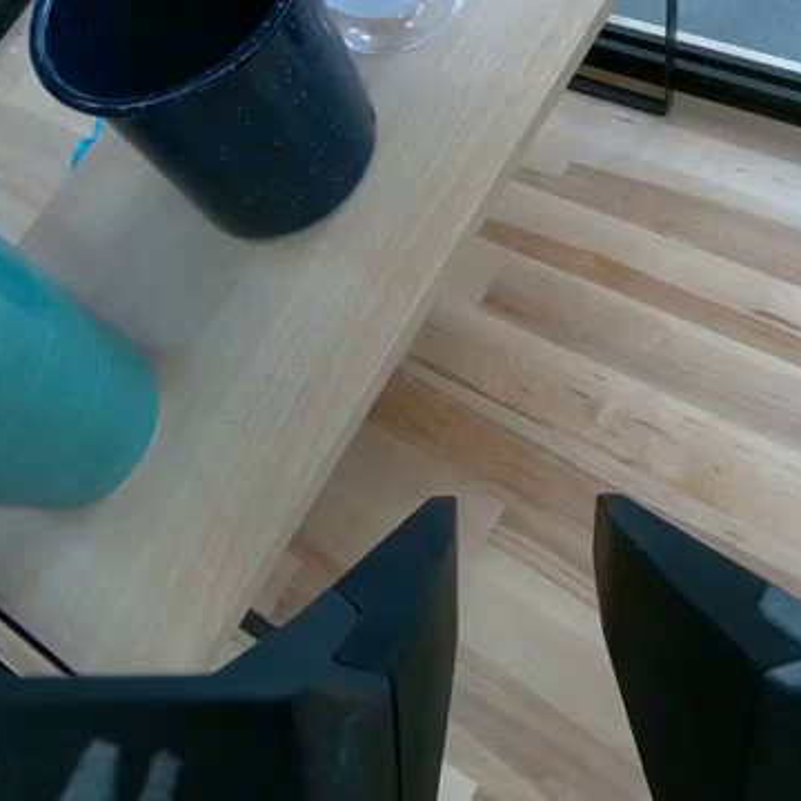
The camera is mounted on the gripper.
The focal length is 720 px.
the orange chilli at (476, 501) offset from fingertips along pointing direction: orange chilli not visible
